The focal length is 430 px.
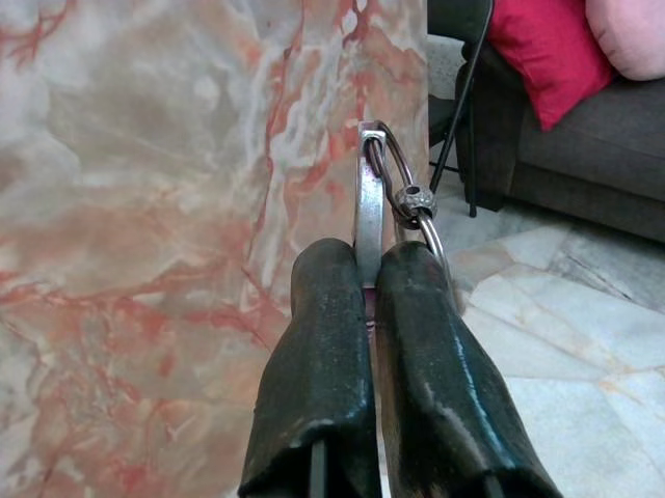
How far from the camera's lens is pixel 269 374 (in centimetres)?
6.5

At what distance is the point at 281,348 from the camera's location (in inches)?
2.67

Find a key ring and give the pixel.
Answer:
(404, 200)

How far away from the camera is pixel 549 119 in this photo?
1.060 metres

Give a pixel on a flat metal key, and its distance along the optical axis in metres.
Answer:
(366,208), 0.093 metres

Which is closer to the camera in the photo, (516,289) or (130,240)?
(130,240)

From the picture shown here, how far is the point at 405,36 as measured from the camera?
1.836ft

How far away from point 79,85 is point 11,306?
0.166 meters

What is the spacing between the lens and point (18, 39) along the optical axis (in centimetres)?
25.9

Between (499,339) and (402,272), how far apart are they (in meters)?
1.034

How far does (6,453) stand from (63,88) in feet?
0.949

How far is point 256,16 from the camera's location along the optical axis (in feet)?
1.237

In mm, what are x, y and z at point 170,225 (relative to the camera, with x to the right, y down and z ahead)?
(-149, -23, 379)

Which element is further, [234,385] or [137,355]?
[234,385]

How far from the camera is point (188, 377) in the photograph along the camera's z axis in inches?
17.91

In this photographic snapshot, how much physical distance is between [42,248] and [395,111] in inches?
18.01

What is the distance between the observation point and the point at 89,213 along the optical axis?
0.323m

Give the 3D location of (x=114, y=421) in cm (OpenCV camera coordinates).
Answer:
(-21.3, 16.5, 40.3)

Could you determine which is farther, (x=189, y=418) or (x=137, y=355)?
(x=189, y=418)
